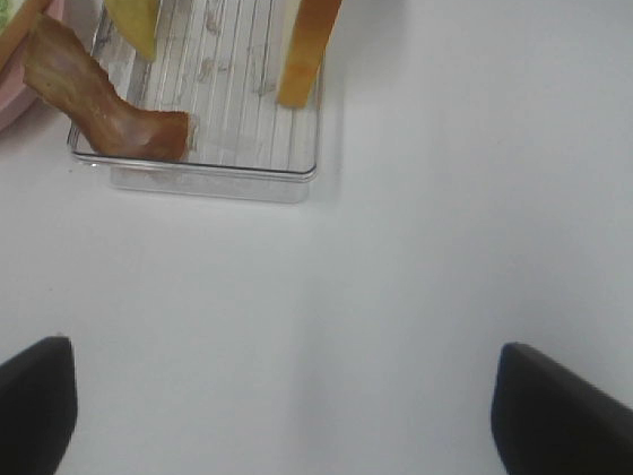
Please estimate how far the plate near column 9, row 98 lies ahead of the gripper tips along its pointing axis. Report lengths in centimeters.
23.4cm
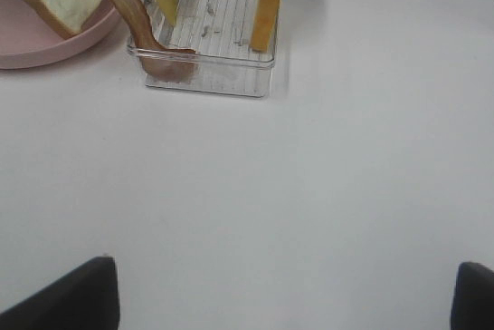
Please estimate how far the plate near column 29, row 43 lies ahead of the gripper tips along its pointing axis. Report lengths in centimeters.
36.5cm
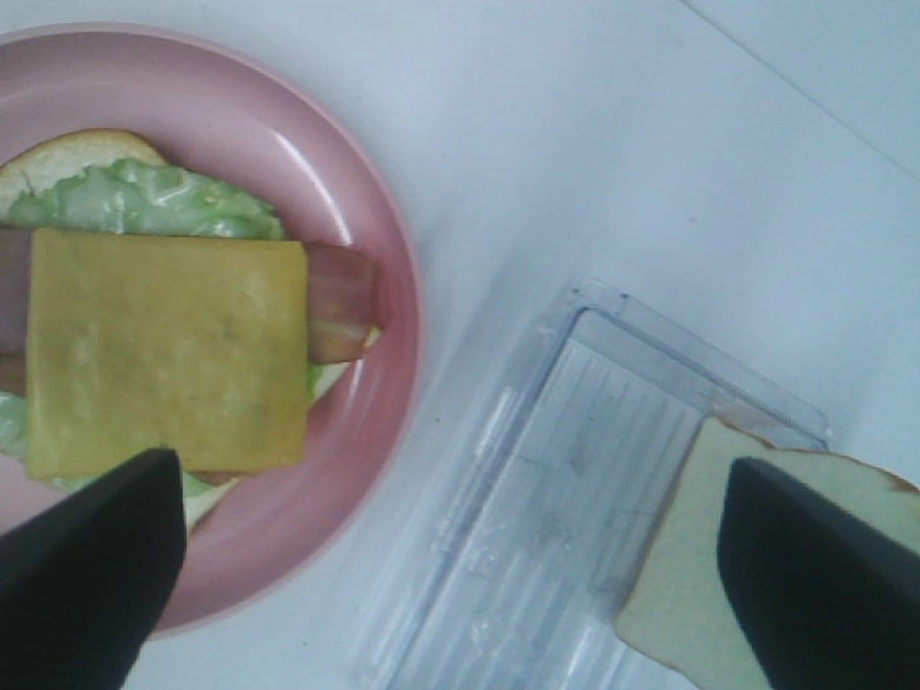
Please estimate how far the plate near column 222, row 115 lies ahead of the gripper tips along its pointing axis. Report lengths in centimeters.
17.9cm
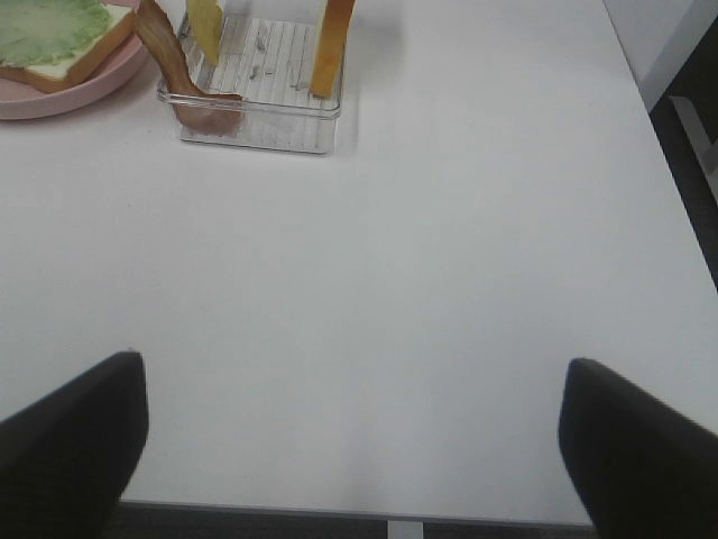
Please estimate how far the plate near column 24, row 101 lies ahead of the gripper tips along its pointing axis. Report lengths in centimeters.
32.5cm
